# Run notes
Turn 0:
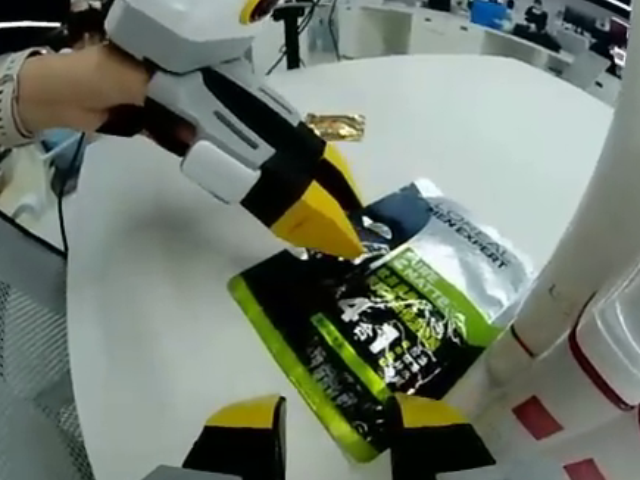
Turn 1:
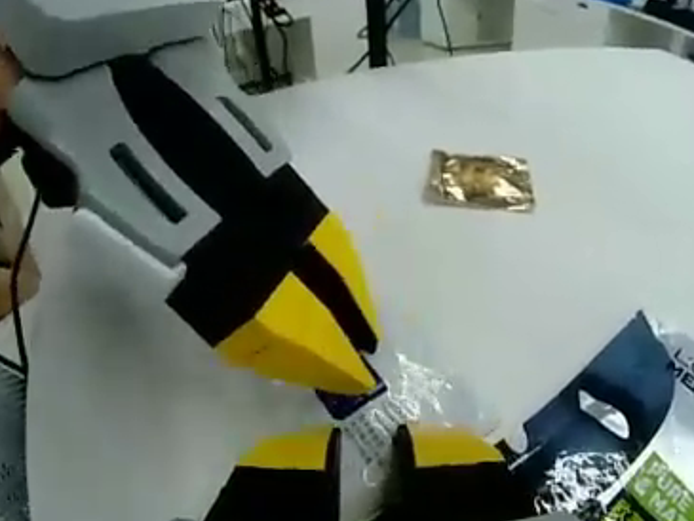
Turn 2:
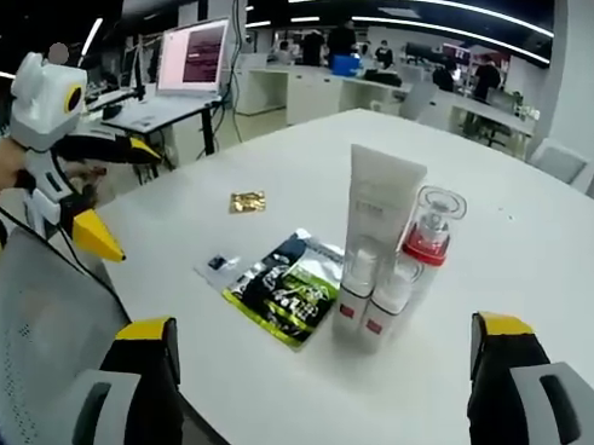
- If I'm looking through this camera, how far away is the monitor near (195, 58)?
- approximately 24.0 inches
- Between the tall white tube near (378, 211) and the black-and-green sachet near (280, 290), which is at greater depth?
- the black-and-green sachet
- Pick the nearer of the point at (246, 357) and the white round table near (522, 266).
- the point at (246, 357)
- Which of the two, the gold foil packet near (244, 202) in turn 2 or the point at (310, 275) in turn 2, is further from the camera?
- the gold foil packet near (244, 202) in turn 2
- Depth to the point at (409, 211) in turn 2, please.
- approximately 7.2 inches
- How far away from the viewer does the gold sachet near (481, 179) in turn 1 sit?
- approximately 9.2 inches
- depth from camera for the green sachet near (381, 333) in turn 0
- approximately 5.6 inches
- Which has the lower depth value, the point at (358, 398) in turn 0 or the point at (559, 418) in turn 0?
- the point at (559, 418) in turn 0
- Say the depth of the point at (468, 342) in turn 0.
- approximately 5.3 inches
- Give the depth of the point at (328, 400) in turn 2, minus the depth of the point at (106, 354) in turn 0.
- 2.4 inches
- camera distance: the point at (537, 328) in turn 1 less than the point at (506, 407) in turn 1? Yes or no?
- no
